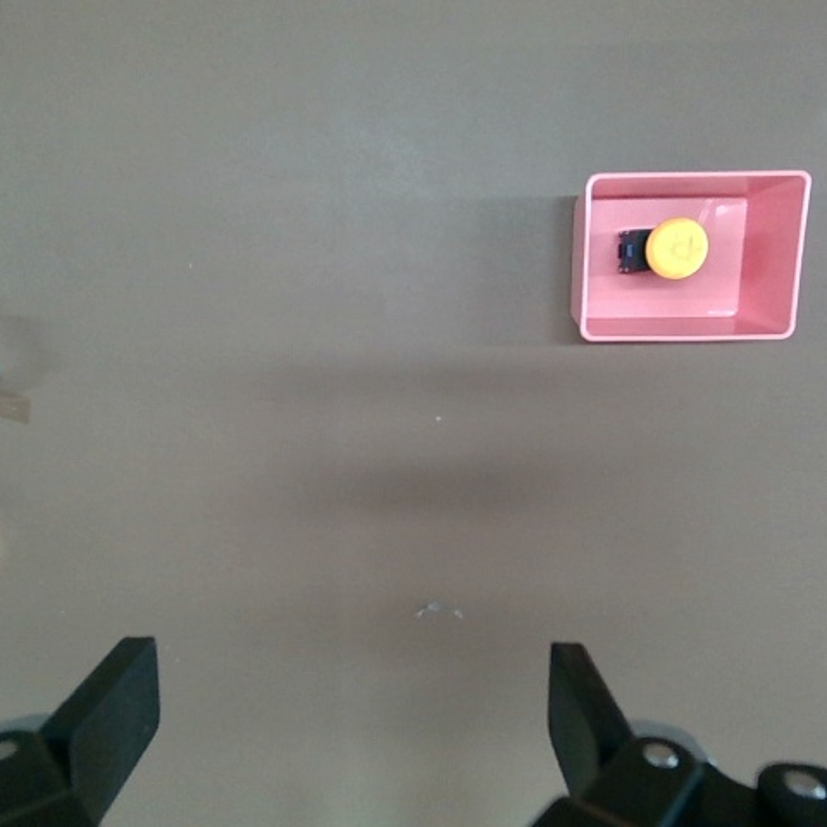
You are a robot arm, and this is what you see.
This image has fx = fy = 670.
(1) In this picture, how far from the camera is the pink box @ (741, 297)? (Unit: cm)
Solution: 50.7 cm
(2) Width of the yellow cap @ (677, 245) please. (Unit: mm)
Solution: 39 mm
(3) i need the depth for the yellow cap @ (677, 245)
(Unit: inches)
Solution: 16.8 in
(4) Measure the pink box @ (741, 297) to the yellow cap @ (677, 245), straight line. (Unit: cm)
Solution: 11.7 cm
